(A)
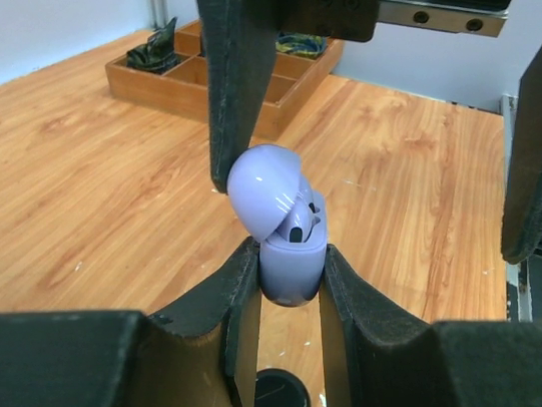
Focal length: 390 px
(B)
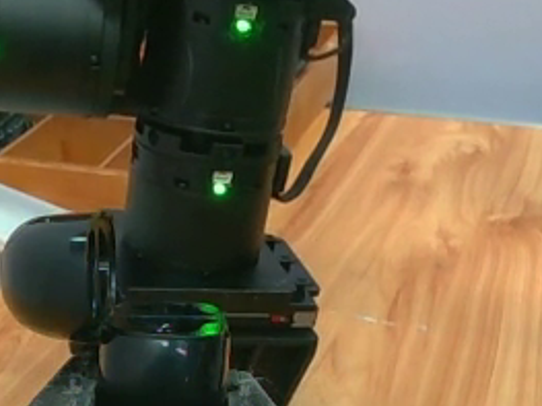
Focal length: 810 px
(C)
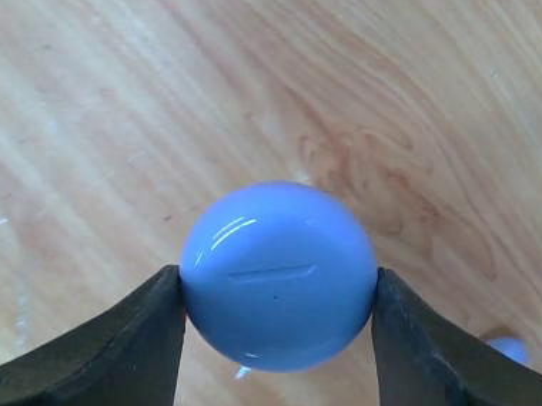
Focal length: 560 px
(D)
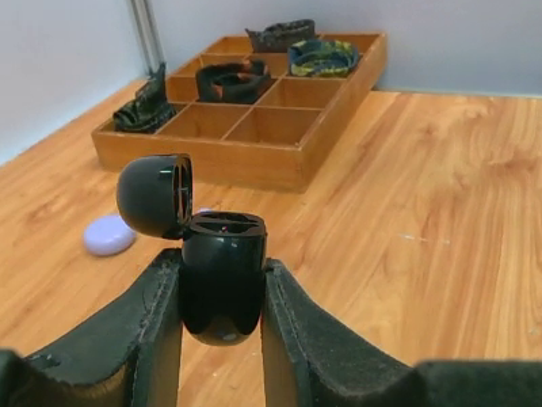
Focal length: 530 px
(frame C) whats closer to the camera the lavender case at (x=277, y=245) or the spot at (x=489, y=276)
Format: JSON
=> {"result": "lavender case at (x=277, y=245)"}
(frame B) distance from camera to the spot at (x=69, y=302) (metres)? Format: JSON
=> {"result_m": 0.120}
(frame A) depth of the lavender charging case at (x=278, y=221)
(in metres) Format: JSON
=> {"result_m": 0.113}
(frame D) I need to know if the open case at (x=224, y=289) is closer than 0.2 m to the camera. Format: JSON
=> {"result": true}
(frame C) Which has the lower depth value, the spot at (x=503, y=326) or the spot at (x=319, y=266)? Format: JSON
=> {"result": "spot at (x=319, y=266)"}
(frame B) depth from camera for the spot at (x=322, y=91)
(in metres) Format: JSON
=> {"result_m": 0.735}
